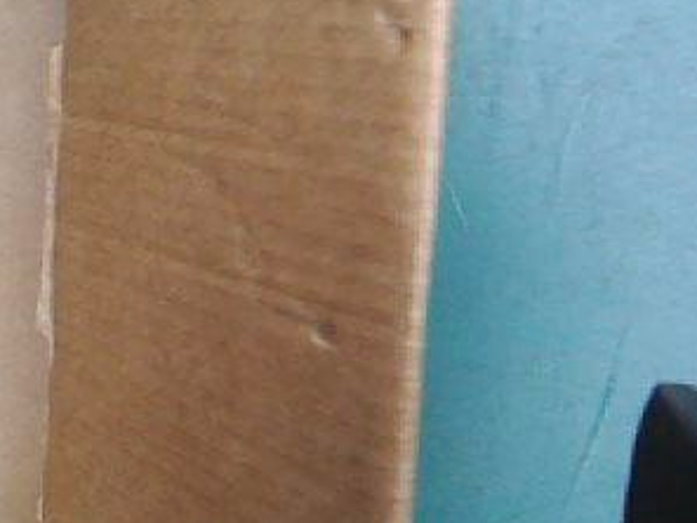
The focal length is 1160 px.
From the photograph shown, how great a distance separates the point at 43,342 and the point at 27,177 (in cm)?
3.8

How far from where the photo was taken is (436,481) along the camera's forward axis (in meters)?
0.271

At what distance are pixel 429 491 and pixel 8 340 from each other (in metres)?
0.102

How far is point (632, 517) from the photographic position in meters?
0.123

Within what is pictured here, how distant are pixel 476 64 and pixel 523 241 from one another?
41 millimetres

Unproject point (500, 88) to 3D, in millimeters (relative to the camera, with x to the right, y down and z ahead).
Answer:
(34, -38, 258)

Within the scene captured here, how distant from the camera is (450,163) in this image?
10.25 inches

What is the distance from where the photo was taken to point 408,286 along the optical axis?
14.8 centimetres

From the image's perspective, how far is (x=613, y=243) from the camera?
0.861ft

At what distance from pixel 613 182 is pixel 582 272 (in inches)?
0.83

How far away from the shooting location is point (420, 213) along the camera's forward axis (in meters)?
0.147

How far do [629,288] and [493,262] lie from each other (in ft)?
0.100

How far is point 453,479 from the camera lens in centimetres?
27.1

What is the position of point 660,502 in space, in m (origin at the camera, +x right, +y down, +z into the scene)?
(0.030, 0.023, 0.115)

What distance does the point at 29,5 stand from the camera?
0.842 feet

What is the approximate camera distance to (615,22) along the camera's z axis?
255mm

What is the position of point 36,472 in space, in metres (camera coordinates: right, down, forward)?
(-0.072, 0.048, 0.272)
